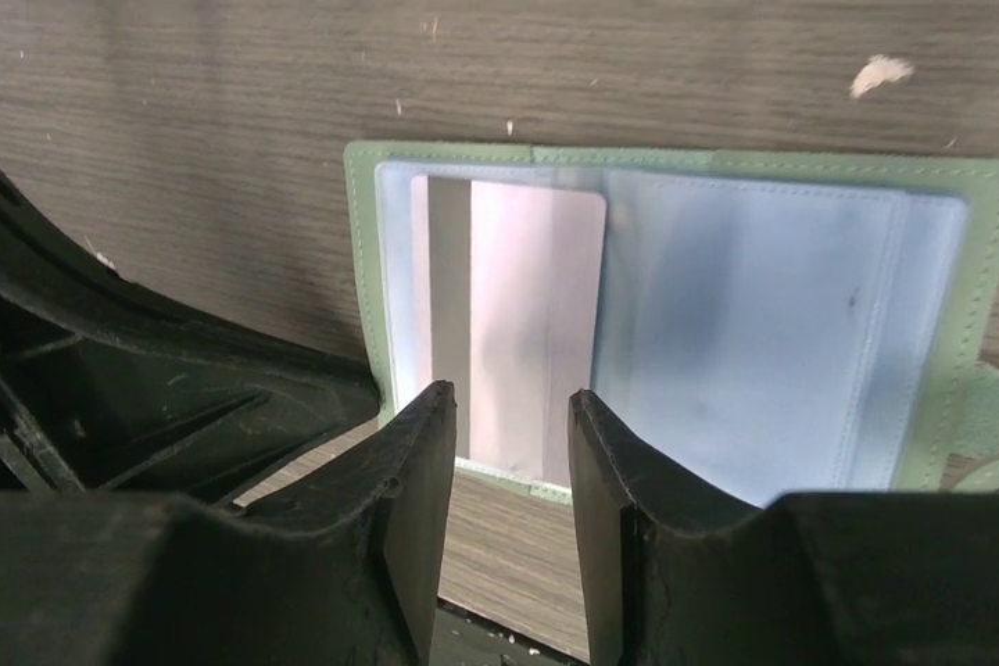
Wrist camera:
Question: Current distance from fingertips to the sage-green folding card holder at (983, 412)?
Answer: 0.106 metres

